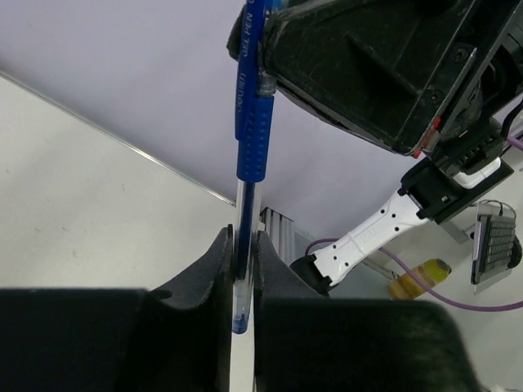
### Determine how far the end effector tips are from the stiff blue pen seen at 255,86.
approx. 7.5 centimetres

